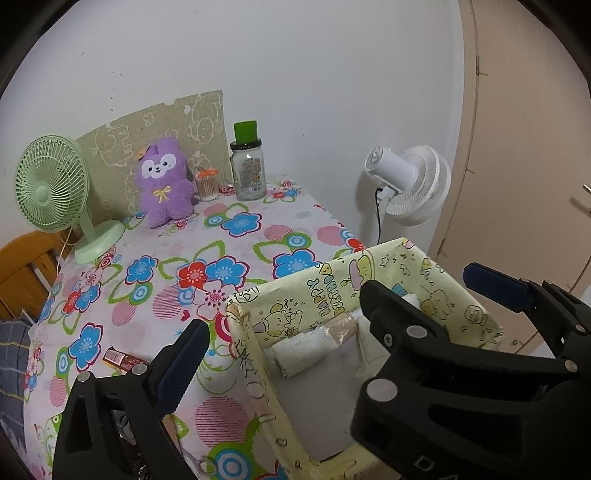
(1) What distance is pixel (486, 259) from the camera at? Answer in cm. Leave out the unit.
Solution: 83.3
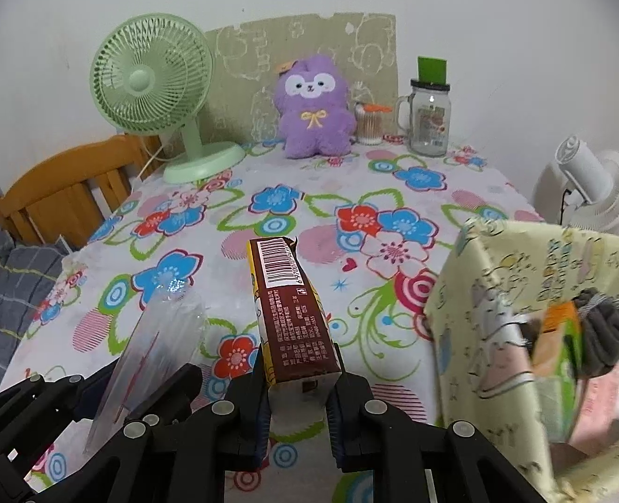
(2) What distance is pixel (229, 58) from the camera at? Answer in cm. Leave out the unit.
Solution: 49.4
